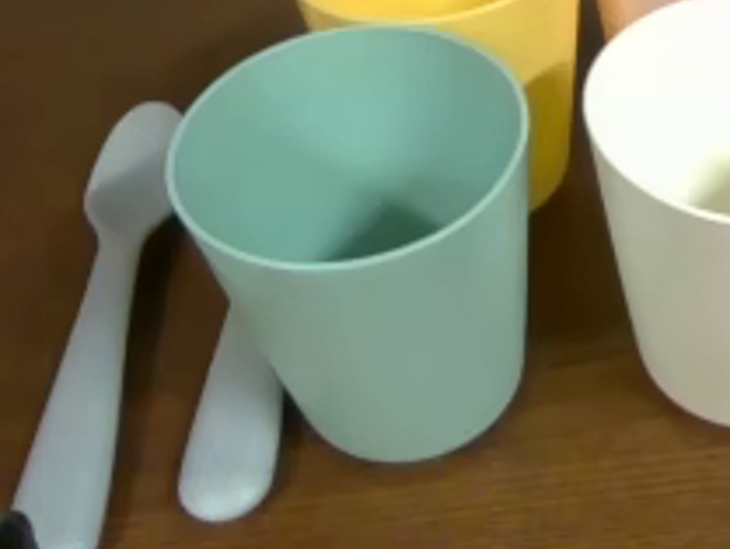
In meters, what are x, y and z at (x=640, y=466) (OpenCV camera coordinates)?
(0.066, 0.046, 0.268)

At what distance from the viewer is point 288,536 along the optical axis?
27.8 cm

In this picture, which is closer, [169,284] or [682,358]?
[682,358]

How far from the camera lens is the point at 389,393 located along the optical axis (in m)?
0.253

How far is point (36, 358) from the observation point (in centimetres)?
33.6

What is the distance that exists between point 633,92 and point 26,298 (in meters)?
0.192

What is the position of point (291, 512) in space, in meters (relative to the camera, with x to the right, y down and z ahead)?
(-0.015, 0.055, 0.282)

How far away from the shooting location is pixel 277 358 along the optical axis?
0.847ft

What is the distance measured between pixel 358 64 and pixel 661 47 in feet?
0.233

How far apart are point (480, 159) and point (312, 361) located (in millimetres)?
64

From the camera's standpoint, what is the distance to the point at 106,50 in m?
0.436

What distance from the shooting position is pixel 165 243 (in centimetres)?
35.7

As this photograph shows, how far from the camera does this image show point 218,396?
0.302m

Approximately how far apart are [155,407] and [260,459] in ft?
0.133

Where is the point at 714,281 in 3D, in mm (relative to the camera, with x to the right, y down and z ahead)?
(69, 2, 218)

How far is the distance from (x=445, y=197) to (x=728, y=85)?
0.254 ft

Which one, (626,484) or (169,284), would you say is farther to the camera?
(169,284)

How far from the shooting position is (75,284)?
35.3 cm

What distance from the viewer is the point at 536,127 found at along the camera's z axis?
0.304m

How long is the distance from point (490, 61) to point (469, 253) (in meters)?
0.051
